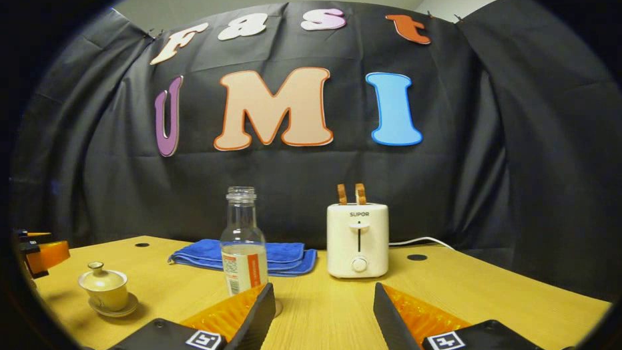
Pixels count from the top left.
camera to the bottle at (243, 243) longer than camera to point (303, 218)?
No
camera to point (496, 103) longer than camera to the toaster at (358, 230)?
Yes
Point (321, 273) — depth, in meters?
Approximately 0.415 m.
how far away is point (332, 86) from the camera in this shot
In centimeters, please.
64.5 cm from the camera.
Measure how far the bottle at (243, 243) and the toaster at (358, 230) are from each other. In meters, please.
About 0.215 m.
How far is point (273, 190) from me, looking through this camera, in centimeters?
That's 62.9 cm.
